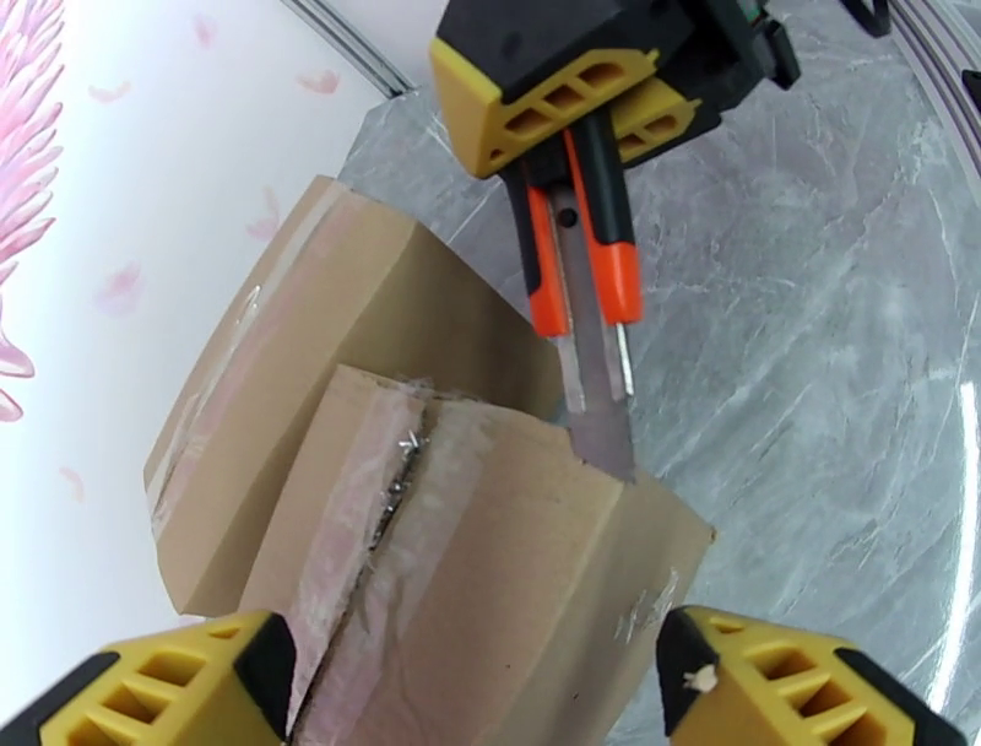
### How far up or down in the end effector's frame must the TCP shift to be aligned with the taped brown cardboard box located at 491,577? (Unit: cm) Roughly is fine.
The gripper should go 3 centimetres down.

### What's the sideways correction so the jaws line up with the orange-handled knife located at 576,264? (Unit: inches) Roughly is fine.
Right by 1 inch.

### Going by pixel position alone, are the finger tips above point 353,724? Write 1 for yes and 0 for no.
1.

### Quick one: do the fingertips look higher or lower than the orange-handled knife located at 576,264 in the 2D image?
The fingertips are lower in the 2D image.

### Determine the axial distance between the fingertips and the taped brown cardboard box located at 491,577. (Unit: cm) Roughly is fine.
4 centimetres.

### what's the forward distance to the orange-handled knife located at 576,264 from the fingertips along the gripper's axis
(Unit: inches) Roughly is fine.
3 inches.

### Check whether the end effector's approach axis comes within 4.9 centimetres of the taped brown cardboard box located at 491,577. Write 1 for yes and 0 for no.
1

